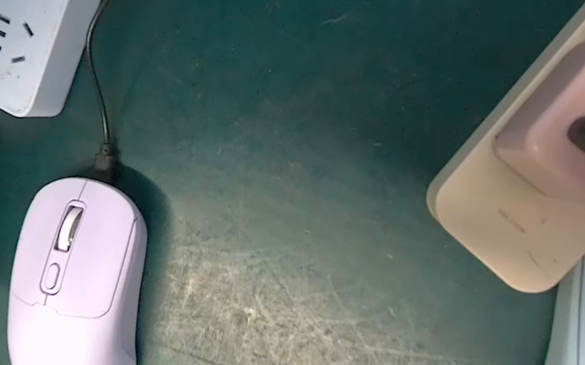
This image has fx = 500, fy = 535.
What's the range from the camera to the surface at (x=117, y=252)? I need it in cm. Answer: ~20.9 cm
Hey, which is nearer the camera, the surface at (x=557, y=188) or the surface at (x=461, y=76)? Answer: the surface at (x=557, y=188)
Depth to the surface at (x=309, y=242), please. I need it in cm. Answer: ~22.2 cm
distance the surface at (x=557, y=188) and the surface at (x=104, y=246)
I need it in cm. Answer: ~16.5 cm
